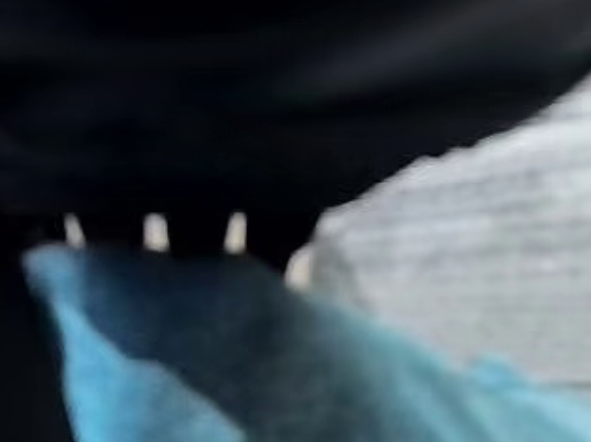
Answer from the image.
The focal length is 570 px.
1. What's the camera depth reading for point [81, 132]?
6.1 cm
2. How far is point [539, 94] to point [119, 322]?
7.0 cm
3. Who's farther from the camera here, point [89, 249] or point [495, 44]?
point [89, 249]
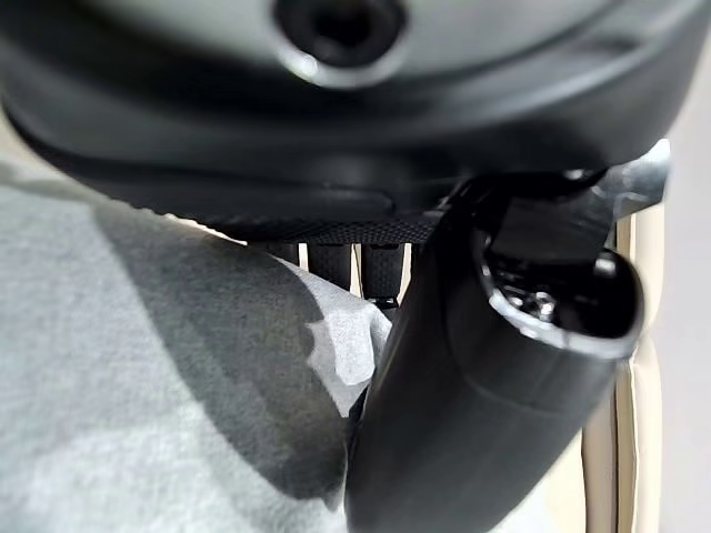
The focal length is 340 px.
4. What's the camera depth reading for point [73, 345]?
7.2 cm
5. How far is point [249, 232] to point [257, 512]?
6.8 cm
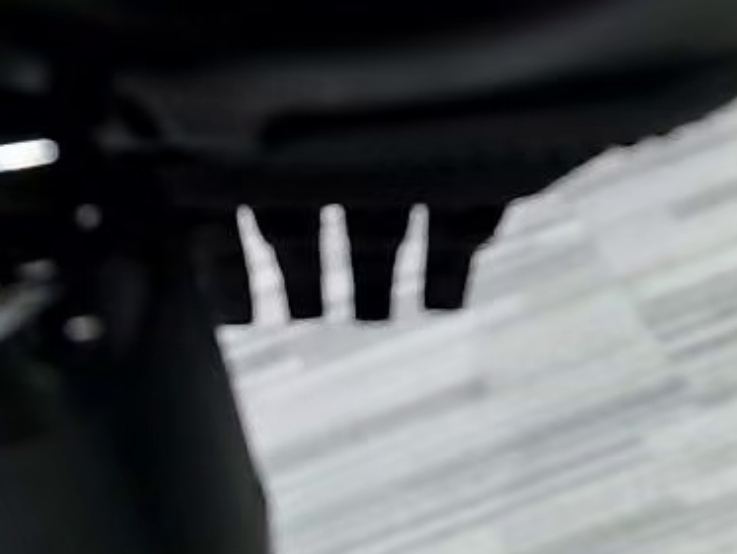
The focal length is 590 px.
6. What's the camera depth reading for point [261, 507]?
9.8 cm
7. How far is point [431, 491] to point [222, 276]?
54.5 cm
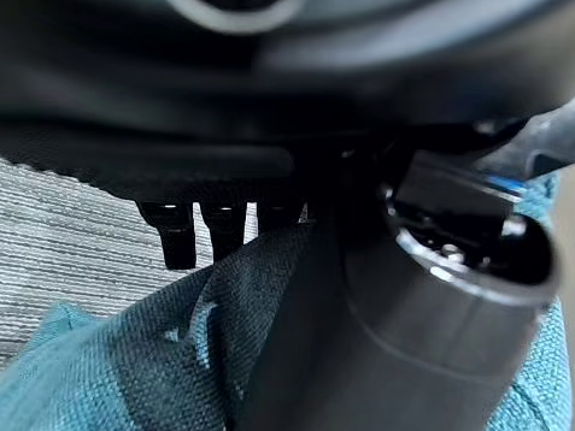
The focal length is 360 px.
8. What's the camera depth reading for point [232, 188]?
9.0 cm
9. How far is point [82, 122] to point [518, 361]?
8.6 cm
